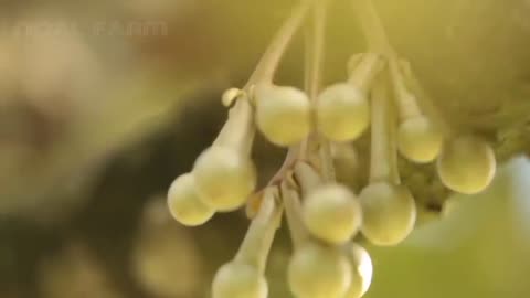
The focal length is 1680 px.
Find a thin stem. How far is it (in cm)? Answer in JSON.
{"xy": [381, 136], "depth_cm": 45.8}
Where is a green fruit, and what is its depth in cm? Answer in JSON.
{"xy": [224, 178], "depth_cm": 42.8}
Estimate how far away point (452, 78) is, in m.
0.537
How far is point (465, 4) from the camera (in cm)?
50.0
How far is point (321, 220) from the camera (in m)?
0.420
